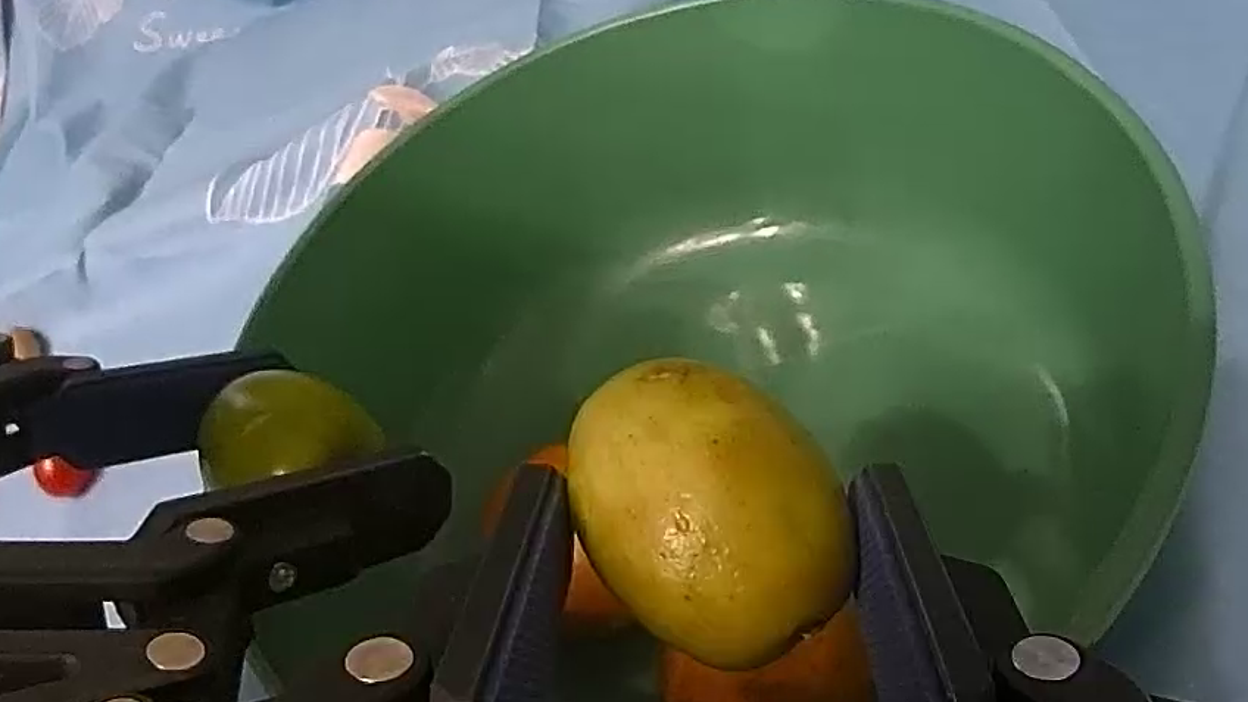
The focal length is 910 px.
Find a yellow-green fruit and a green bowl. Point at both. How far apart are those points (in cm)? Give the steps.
Yellow-green fruit: pixel (704, 504), depth ≈ 10.3 cm
Green bowl: pixel (892, 211), depth ≈ 24.5 cm
Gap across the image ≈ 6.5 cm
Depth gap = 24.5 − 10.3 = 14.2 cm
Distance = √(gap across the image² + depth gap²) = √(6.5² + 14.2²) = 15.6 cm
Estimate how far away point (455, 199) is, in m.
0.24
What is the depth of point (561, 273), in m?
0.27
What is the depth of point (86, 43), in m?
0.55
